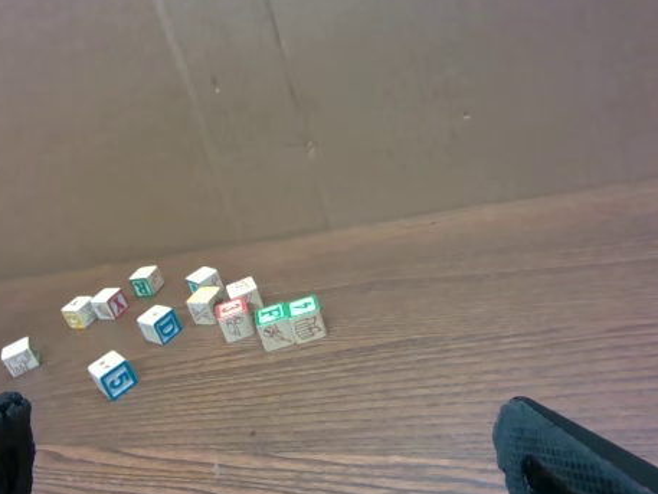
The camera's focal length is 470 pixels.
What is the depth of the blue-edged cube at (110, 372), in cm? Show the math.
Real span ~ 4.0 cm
Endpoints: (101, 357), (124, 392)
Span in the image = sqrt((124 - 101)**2 + (392 - 357)**2) = 42 px
Depth = focal length * real span / span in the image = 470 * 4.0 / 42 = 44.8 cm
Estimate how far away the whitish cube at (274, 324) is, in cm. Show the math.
Real span ~ 3.9 cm
Endpoints: (269, 307), (281, 348)
Span in the image = sqrt((281 - 269)**2 + (348 - 307)**2) = 43 px
Depth = focal length * real span / span in the image = 470 * 3.9 / 43 = 42.6 cm
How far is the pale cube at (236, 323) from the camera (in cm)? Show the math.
Real span ~ 3.9 cm
Endpoints: (228, 302), (243, 338)
Span in the image = sqrt((243 - 228)**2 + (338 - 302)**2) = 39 px
Depth = focal length * real span / span in the image = 470 * 3.9 / 39 = 47.0 cm
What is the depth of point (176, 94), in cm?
63.2
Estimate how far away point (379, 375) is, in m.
0.370
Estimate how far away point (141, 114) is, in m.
0.661
